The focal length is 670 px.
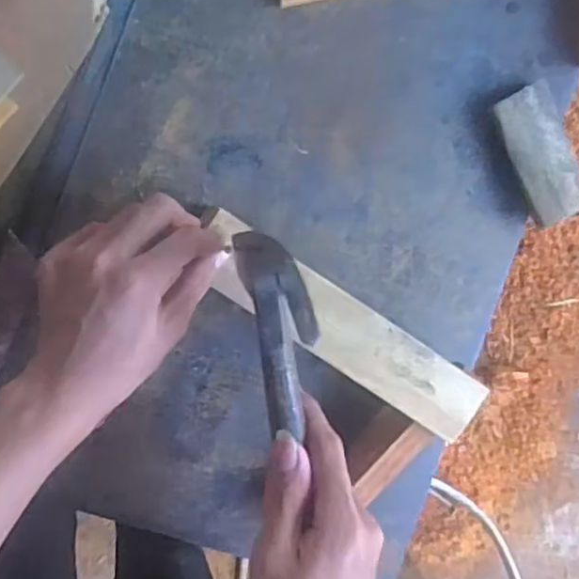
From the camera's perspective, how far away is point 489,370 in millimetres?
1333

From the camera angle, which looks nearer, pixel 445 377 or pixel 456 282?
pixel 445 377

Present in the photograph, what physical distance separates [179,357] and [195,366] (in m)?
0.014

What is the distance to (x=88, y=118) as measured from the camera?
46.7cm

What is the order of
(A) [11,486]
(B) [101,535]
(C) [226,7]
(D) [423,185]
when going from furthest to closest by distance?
(B) [101,535], (D) [423,185], (C) [226,7], (A) [11,486]

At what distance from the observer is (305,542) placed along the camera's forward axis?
1.215 feet

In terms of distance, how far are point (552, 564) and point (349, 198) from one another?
1.211m

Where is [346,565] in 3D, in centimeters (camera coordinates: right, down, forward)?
(2.8, 14.3, 36.3)

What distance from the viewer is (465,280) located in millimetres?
540

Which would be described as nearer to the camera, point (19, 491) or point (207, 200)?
point (19, 491)

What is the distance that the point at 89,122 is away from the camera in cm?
46.8

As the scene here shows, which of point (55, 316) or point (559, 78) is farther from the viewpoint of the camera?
point (559, 78)

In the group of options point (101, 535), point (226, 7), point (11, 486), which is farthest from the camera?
point (101, 535)

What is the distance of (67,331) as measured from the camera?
0.384 metres

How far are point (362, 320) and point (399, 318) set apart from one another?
0.075 meters

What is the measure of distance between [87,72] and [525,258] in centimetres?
105.1

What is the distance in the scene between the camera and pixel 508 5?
1.702 ft

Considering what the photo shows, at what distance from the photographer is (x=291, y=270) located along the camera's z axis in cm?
34.2

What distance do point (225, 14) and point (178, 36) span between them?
0.124 feet

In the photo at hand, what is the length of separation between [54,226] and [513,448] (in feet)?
3.779

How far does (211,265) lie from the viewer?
426mm

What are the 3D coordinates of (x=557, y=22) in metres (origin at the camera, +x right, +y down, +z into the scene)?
(0.199, -0.202, 0.521)

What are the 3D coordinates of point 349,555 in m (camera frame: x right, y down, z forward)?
(0.029, 0.137, 0.363)
